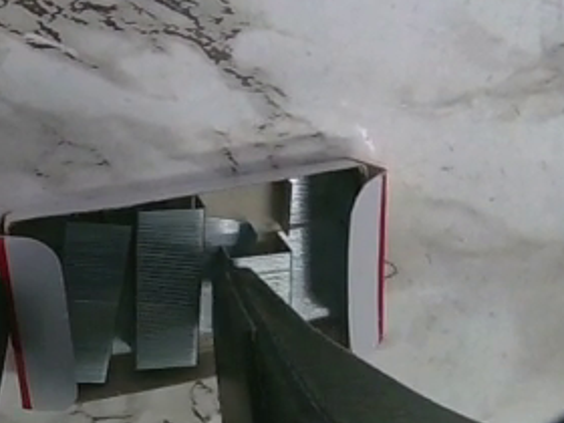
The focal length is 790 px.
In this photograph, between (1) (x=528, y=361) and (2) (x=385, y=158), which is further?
(1) (x=528, y=361)

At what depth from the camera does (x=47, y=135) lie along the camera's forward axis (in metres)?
0.14

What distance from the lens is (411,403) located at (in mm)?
87

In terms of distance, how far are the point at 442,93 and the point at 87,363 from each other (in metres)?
0.09

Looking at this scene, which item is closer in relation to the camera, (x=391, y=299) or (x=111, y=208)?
(x=111, y=208)

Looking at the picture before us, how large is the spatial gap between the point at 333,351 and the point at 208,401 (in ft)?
0.25

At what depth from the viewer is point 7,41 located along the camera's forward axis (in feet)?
0.42

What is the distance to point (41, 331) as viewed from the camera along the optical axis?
14.6cm

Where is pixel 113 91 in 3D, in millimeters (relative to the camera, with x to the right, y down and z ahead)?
(-30, -21, 138)

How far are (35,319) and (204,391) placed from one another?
0.142 ft

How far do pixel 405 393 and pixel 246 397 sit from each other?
2.8 centimetres

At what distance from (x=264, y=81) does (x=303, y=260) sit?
0.120 ft

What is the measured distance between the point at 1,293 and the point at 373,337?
7.8cm

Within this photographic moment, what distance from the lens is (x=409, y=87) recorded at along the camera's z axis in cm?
15.6

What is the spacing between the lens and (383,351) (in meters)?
0.18

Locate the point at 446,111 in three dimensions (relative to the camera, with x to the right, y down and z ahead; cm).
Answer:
(3.1, -2.0, 16.1)

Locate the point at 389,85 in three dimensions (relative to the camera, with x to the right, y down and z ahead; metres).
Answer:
(0.020, -0.024, 0.154)

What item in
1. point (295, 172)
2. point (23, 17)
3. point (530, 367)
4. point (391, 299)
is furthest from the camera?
point (530, 367)

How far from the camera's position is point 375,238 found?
0.534 ft

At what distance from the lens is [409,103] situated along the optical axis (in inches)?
6.20

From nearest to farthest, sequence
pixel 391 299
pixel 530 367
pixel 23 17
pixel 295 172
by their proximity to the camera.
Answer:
pixel 23 17
pixel 295 172
pixel 391 299
pixel 530 367

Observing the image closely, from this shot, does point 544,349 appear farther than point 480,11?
Yes

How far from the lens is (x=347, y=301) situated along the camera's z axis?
164mm
